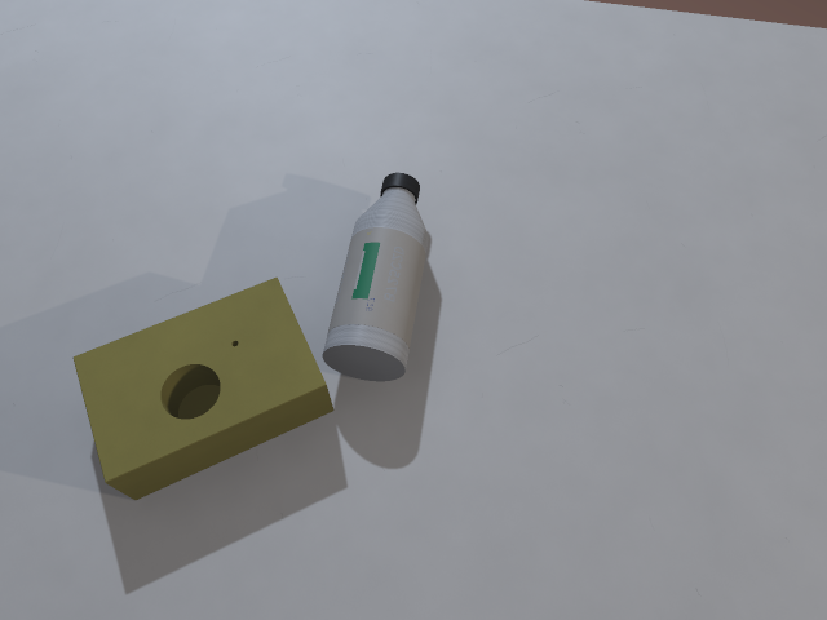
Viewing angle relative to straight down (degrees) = 29
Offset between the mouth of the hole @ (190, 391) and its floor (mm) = 35
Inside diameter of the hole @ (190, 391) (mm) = 37
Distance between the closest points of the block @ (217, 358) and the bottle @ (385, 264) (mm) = 6
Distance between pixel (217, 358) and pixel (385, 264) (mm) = 127
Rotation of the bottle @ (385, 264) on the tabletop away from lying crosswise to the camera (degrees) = 81
